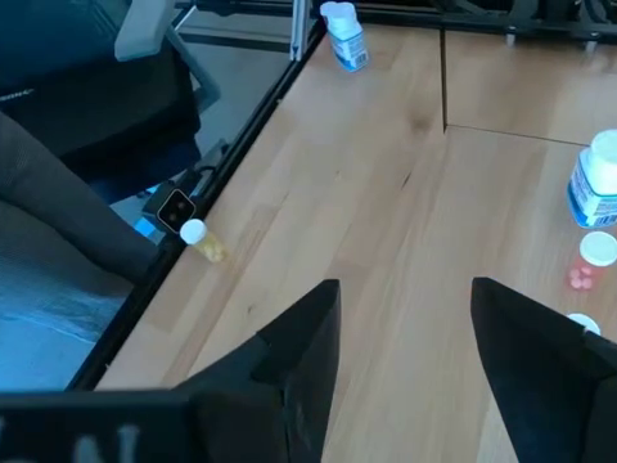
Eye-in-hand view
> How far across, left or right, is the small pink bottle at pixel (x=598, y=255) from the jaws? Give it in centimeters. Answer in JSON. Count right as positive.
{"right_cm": 15.9}
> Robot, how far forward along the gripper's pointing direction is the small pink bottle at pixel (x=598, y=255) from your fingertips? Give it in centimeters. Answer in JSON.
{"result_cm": 18.7}
